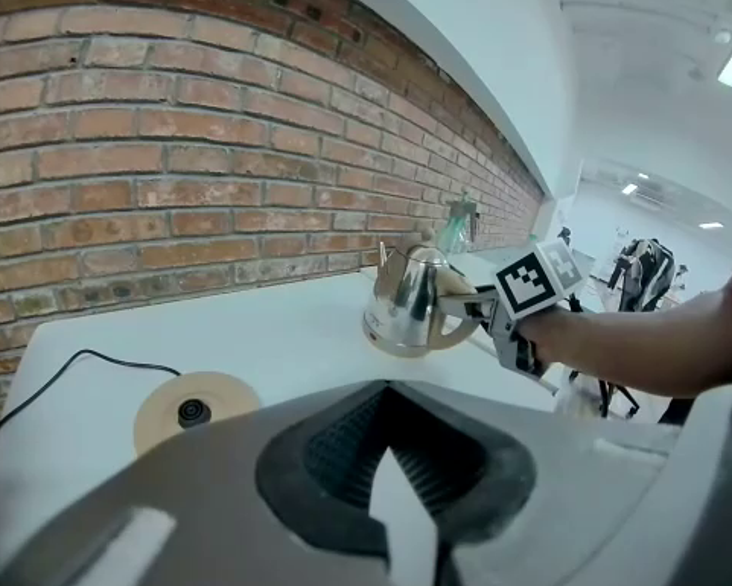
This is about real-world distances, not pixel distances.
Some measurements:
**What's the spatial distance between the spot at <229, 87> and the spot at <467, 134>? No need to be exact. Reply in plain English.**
The distance is about 902 millimeters.

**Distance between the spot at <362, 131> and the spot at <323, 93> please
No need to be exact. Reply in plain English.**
Somewhere around 143 millimeters.

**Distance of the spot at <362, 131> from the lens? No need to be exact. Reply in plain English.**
I'd say 507 millimeters.

